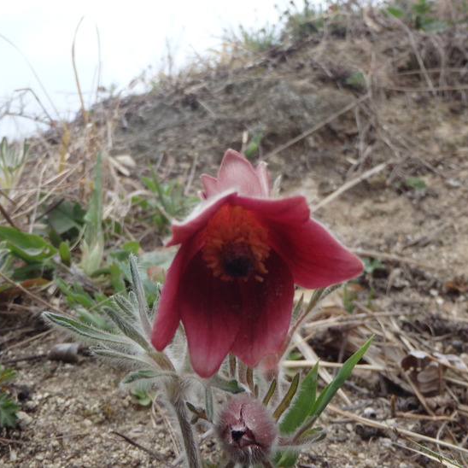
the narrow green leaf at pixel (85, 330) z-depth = 126 mm
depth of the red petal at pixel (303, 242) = 125 mm
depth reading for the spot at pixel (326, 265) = 125 mm
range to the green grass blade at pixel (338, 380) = 132 mm
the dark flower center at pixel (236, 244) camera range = 126 mm
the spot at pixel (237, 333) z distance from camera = 126 mm
